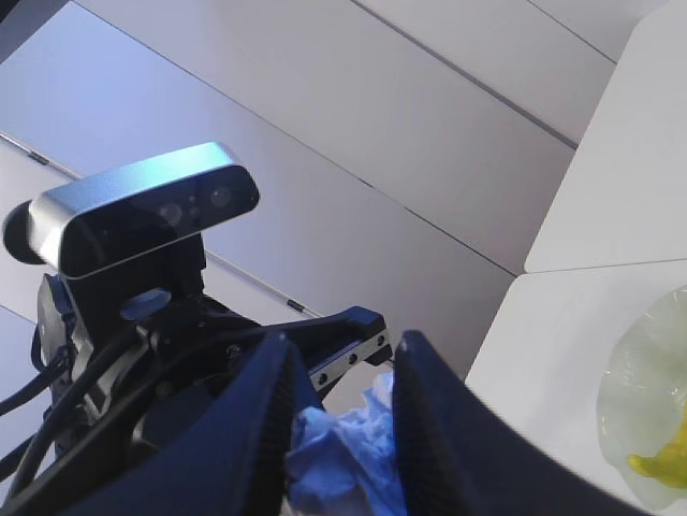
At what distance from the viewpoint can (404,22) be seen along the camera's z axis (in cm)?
143.5

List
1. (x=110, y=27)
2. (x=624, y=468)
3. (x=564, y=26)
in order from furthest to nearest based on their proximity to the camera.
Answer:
(x=110, y=27) → (x=564, y=26) → (x=624, y=468)

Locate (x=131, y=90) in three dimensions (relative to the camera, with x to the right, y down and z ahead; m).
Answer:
(-0.574, -0.392, 1.421)

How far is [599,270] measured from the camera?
75.8 centimetres

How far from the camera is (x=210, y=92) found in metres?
1.454

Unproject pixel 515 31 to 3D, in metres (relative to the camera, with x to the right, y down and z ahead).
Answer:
(0.415, -0.502, 1.296)

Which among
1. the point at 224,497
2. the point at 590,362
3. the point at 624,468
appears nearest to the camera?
the point at 224,497

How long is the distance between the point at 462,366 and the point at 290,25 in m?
1.082

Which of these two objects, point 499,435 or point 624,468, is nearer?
point 499,435

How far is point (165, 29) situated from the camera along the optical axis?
143.1cm

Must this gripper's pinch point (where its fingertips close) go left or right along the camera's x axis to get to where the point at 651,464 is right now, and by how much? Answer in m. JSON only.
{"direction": "right", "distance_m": 0.242}

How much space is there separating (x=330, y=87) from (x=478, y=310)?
77.1cm

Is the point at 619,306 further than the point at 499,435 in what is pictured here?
Yes

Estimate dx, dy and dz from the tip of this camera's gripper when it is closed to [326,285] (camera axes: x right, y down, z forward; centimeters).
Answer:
(-5.3, 11.1, 138.1)

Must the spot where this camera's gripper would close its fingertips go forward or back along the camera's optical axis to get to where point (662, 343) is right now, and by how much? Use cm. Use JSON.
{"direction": "forward", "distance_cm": 41.0}

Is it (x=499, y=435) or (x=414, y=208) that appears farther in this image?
(x=414, y=208)

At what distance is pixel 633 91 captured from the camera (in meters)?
0.954

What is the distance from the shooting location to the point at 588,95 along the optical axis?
1358 mm

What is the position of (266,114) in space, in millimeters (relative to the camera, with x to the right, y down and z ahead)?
(-220, -343, 1472)

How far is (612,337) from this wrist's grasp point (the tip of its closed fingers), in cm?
63.8

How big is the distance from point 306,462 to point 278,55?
146.6 centimetres

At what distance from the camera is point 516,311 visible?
902 millimetres

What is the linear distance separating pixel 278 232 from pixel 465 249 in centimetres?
54.7

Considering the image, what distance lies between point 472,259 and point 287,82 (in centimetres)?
73.5

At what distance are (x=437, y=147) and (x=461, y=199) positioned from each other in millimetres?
164

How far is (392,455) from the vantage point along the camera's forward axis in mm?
111

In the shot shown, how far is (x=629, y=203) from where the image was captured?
0.782 meters
